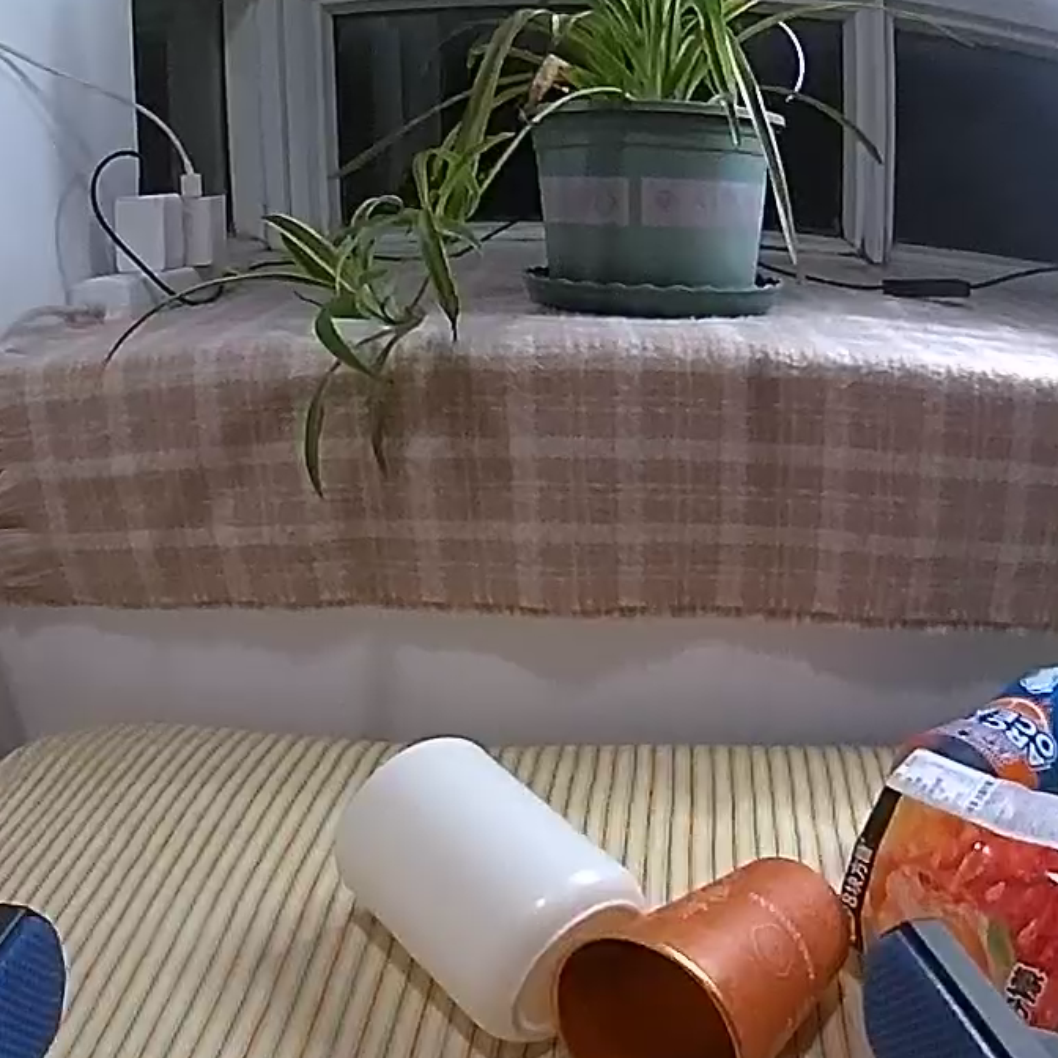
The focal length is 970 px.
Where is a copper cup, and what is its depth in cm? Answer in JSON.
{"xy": [671, 1011], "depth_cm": 30.1}
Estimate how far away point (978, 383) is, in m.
0.39
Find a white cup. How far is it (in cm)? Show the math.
Location: (444, 847)
Endpoints: (416, 959), (545, 803)
Size in pixels = sqrt((545 - 416)^2 + (959 - 803)^2) = 202 px
Actual size: about 6.6 cm
Depth = focal length * actual size / size in pixels = 970 * 6.6 / 202 = 31.7 cm
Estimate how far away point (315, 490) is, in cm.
44.5
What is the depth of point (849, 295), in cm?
58.2
